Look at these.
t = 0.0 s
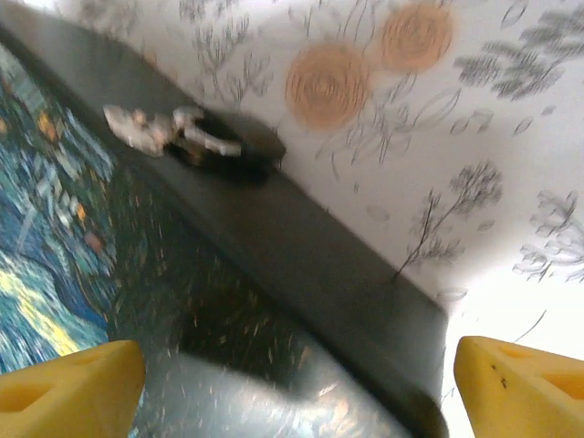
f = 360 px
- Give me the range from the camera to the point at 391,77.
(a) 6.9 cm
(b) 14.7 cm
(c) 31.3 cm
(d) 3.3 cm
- b
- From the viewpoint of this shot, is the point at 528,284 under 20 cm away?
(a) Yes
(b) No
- a
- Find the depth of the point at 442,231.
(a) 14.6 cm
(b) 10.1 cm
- a
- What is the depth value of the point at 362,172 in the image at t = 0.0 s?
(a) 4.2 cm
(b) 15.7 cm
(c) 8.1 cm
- b
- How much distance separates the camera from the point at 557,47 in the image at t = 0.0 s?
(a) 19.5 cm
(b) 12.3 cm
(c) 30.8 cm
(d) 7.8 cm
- b
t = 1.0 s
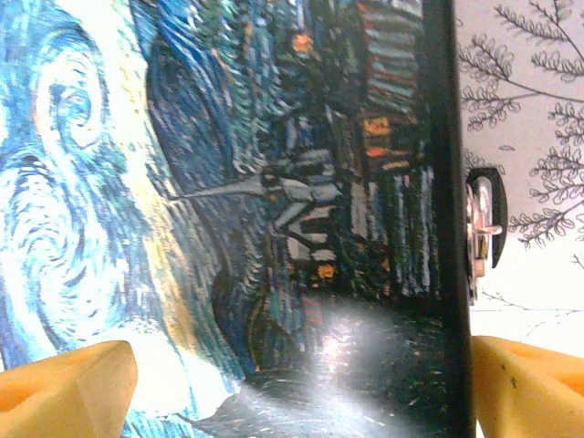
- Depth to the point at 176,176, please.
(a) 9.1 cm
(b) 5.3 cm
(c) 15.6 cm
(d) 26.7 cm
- a
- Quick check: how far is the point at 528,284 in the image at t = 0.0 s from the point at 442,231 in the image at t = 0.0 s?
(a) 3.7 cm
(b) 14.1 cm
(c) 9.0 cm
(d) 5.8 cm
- a
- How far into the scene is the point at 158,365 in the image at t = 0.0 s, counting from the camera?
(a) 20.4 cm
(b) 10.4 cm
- b
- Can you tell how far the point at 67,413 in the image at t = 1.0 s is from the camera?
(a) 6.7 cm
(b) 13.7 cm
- a
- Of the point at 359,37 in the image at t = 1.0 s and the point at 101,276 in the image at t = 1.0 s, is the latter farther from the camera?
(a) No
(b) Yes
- b
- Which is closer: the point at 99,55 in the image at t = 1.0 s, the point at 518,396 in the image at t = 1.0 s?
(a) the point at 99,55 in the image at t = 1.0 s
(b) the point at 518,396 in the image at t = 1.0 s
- b
